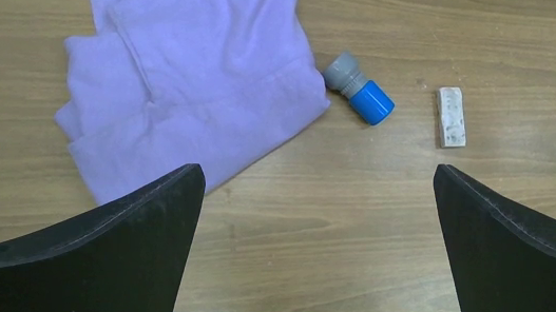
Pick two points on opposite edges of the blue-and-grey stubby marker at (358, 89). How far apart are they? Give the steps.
True size: about 6.2 cm
Edges: (332, 63), (385, 116)
Size in pixels = sqrt((385 - 332)^2 + (116 - 63)^2) = 75 px
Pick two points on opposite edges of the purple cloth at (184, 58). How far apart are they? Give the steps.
True size: about 18.1 cm
Edges: (67, 76), (306, 40)
Size in pixels = sqrt((306 - 67)^2 + (76 - 40)^2) = 242 px
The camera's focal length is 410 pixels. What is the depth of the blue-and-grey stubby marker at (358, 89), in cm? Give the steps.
Depth = focal length * true size / size in pixels = 410 * 6.2 / 75 = 33.9 cm
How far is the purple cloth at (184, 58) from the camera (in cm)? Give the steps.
Depth = focal length * true size / size in pixels = 410 * 18.1 / 242 = 30.7 cm
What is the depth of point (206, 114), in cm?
31.1
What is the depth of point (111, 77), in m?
0.31
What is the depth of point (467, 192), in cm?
11.5
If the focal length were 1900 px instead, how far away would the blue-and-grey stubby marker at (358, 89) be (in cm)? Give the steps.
Depth = focal length * true size / size in pixels = 1900 * 6.2 / 75 = 157.1 cm
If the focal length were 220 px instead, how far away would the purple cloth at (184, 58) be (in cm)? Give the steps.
Depth = focal length * true size / size in pixels = 220 * 18.1 / 242 = 16.5 cm
